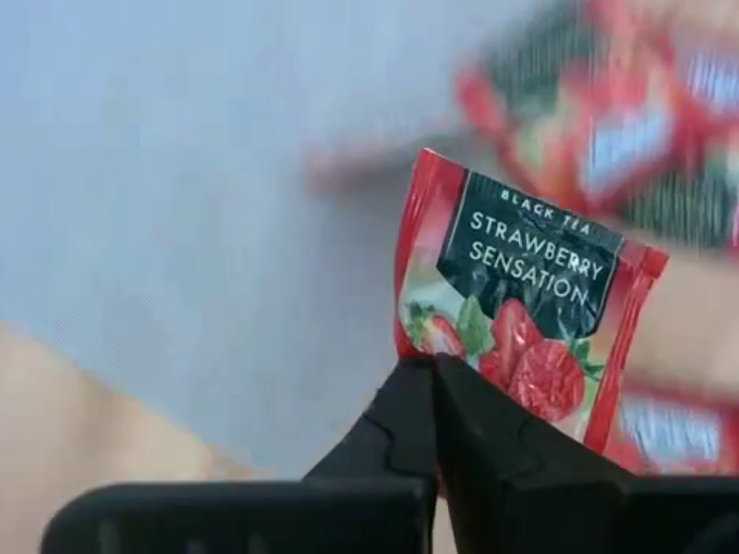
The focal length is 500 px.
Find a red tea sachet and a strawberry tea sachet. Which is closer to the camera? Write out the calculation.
Red tea sachet: at (575, 97), depth ~ 17.3 cm
Strawberry tea sachet: at (522, 282), depth ~ 12.3 cm
Compare the depths: 12.3 < 17.3
Closer to the camera: strawberry tea sachet
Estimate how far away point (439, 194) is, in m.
0.125
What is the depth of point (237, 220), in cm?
18.5
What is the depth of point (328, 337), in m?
0.179
